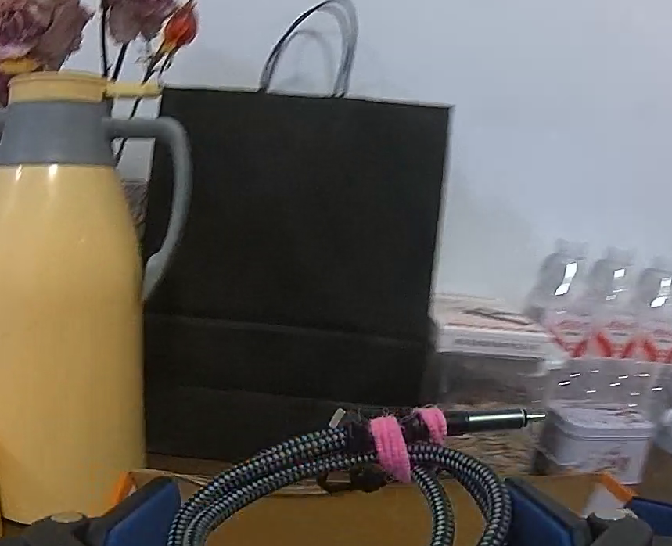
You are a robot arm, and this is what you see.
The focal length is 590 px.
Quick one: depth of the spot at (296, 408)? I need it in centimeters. It's roughly 50.0 cm from the lens.
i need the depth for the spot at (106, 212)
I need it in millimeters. 371 mm from the camera.
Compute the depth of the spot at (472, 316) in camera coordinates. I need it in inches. Estimated at 20.0 in.
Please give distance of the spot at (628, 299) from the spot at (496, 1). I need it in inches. 14.1 in
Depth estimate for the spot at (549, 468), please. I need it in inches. Close to 20.2 in.
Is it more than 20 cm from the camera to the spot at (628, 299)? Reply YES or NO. YES
